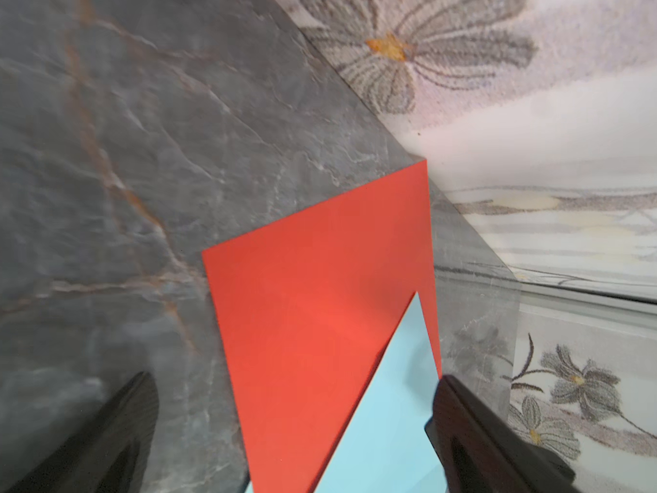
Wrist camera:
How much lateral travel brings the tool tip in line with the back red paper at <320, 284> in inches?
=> right: 0.6 inches
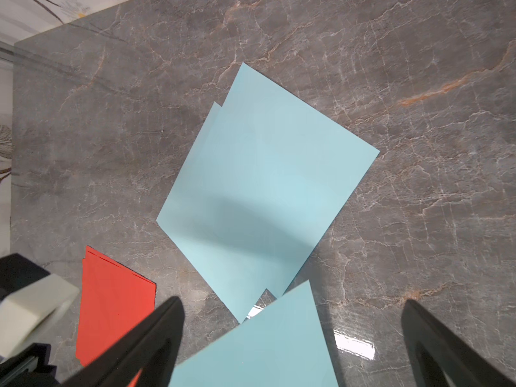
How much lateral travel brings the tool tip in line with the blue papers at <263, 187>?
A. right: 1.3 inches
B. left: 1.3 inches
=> B. left: 1.3 inches
